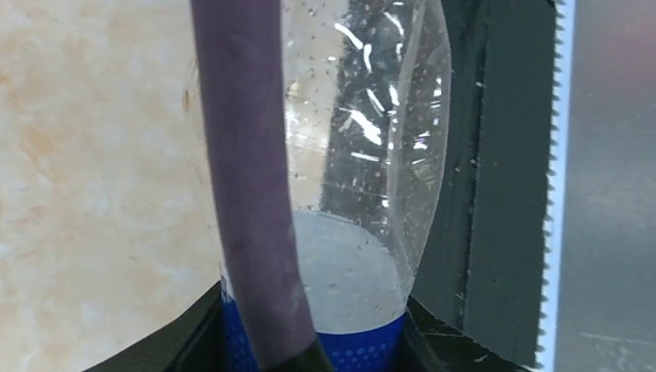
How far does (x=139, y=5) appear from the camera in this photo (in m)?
0.329

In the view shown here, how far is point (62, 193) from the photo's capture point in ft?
0.967

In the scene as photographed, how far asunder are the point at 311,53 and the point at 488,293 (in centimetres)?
27.5

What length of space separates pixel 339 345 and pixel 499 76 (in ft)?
1.025

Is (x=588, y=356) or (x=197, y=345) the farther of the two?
(x=588, y=356)

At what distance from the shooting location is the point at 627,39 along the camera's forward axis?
0.397 meters

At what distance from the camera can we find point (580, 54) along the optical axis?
38.6 centimetres

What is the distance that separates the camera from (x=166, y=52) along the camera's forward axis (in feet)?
1.070

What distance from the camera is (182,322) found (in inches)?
4.11

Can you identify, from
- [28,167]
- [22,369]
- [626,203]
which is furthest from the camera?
[626,203]

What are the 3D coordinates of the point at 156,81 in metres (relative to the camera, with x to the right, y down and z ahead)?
(-0.109, -0.066, 0.321)

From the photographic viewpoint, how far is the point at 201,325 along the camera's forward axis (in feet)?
0.337

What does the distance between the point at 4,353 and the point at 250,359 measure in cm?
24.4

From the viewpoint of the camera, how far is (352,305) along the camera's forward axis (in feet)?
0.318

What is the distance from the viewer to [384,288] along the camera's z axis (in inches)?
3.91

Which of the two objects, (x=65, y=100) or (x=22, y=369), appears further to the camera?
(x=65, y=100)

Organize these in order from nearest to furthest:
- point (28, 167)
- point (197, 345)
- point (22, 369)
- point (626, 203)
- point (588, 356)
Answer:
point (197, 345) < point (22, 369) < point (28, 167) < point (588, 356) < point (626, 203)

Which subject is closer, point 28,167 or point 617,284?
point 28,167

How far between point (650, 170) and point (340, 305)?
1.196 ft

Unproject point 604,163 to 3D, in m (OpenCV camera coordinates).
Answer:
(0.196, -0.015, 0.370)

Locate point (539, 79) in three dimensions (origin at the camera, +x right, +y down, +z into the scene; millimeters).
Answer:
(149, -75, 373)

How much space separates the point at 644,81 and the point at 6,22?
44.3cm
